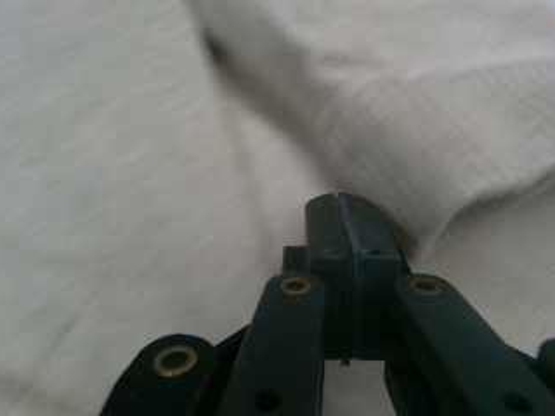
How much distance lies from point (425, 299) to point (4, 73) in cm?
17.2

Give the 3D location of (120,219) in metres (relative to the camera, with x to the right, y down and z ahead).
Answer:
(-0.050, 0.004, 0.124)

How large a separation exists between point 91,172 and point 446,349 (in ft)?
0.397

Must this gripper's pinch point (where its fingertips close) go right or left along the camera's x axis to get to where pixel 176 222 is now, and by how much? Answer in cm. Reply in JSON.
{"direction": "left", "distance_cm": 4.8}

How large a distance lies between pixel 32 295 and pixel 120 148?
53 mm

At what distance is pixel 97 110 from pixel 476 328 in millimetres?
138

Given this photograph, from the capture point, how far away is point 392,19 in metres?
0.146

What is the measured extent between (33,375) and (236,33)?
5.15 inches

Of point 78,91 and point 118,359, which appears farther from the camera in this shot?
point 78,91

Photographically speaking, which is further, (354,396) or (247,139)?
(247,139)

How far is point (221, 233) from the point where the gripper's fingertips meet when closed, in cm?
3.5

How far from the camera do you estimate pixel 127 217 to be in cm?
12.4

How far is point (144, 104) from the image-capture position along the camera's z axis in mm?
140

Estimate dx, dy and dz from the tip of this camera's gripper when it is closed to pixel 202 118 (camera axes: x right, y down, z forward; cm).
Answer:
(-4.3, -3.8, 2.6)

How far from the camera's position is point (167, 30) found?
0.505 ft

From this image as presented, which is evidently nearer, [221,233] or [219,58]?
[221,233]

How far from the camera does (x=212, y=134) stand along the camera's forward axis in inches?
5.30

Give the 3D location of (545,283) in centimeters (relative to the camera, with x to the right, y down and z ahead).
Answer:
(8.2, 2.3, 10.9)

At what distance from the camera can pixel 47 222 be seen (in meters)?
0.126

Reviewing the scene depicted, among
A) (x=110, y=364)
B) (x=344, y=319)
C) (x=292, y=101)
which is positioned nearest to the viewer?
(x=344, y=319)

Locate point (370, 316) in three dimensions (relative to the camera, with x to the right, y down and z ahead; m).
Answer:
(0.020, 0.023, 0.078)

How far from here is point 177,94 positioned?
0.142 meters

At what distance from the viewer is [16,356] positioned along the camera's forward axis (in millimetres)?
111

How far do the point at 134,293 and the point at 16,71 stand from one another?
10.4 centimetres

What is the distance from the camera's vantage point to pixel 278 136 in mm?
135

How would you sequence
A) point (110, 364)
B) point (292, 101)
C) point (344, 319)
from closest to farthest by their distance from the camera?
point (344, 319) < point (110, 364) < point (292, 101)

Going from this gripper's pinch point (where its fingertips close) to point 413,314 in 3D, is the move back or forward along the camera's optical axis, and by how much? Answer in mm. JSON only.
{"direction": "back", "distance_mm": 48}
